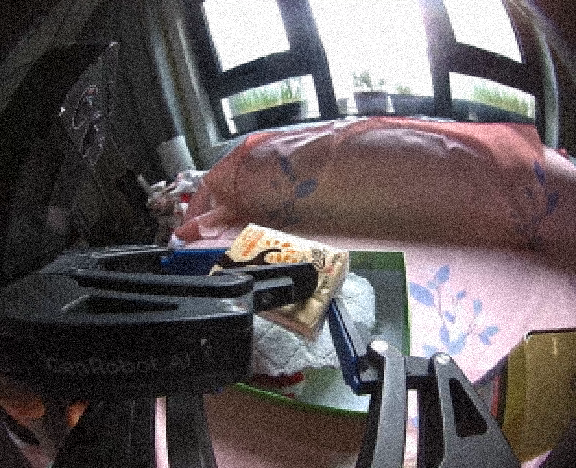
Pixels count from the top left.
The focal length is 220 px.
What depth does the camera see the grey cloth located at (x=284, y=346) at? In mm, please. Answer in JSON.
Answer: {"estimate_mm": 177}
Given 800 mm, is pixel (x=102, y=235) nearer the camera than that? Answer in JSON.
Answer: {"estimate": false}
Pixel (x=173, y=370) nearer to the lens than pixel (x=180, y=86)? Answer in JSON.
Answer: {"estimate": true}
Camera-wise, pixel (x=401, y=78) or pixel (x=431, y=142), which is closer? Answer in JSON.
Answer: {"estimate": "pixel (x=431, y=142)"}
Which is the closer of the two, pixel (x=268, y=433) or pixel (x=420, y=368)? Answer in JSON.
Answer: {"estimate": "pixel (x=420, y=368)"}
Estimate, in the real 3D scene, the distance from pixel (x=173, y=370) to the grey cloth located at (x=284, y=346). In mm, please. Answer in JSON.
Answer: {"estimate_mm": 152}
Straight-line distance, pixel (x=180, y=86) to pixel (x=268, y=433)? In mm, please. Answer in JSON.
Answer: {"estimate_mm": 1485}
